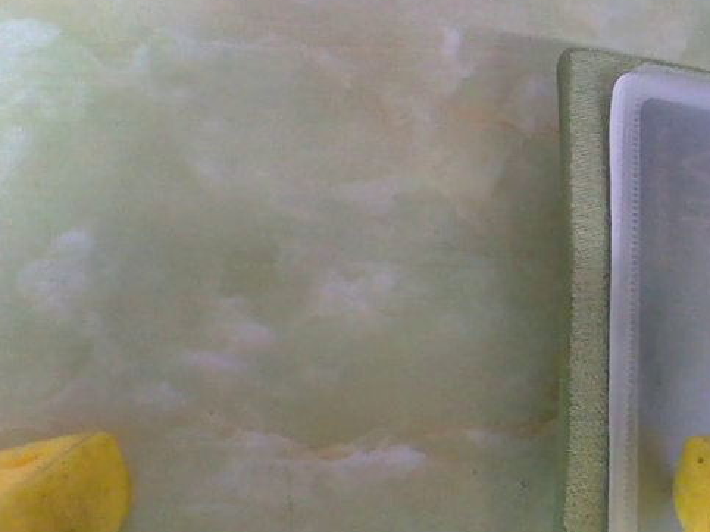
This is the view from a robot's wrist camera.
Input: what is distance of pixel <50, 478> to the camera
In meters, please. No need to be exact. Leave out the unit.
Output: 0.08
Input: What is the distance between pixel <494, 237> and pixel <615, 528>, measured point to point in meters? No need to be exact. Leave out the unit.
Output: 0.06
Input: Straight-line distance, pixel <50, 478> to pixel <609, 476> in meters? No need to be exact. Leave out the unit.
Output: 0.09
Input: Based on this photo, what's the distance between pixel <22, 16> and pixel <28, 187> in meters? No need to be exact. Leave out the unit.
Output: 0.03
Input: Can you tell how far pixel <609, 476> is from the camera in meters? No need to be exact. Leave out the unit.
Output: 0.10
